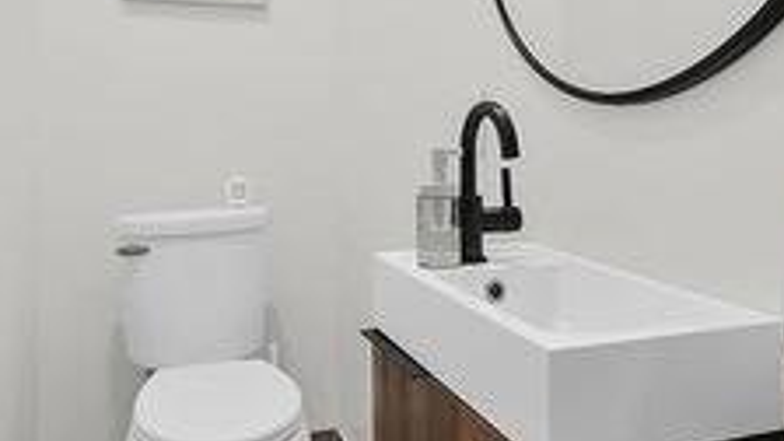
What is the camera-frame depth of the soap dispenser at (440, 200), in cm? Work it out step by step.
Edge pixels: (435, 148), (438, 269)
True size parallel to the image plane ≈ 18.0 cm
Size in pixels = sqrt((438 - 435)^2 + (269 - 148)^2) = 121 px
Focal length ≈ 680 px
Distance from the camera = focal length * true size / size in pixels = 680 * 18.0 / 121 = 101.2 cm
